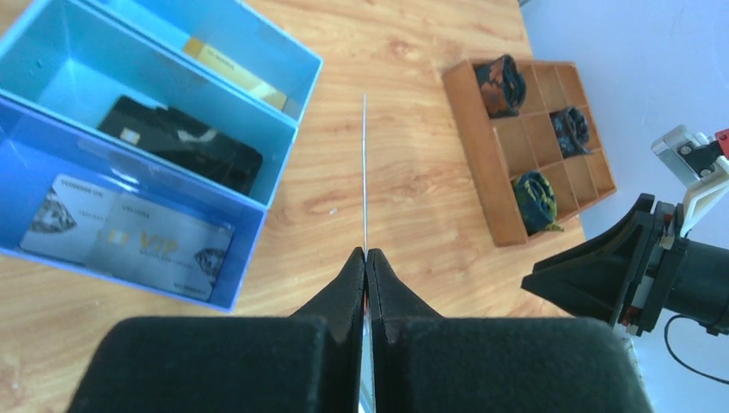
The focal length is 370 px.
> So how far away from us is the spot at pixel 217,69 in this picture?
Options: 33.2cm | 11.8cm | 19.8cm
33.2cm
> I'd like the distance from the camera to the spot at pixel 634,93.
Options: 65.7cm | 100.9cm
65.7cm
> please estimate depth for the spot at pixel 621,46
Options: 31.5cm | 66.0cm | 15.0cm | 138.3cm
66.0cm
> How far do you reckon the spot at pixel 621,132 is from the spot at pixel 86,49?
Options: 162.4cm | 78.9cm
78.9cm
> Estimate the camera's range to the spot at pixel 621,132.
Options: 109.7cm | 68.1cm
68.1cm
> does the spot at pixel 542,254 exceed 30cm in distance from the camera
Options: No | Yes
Yes
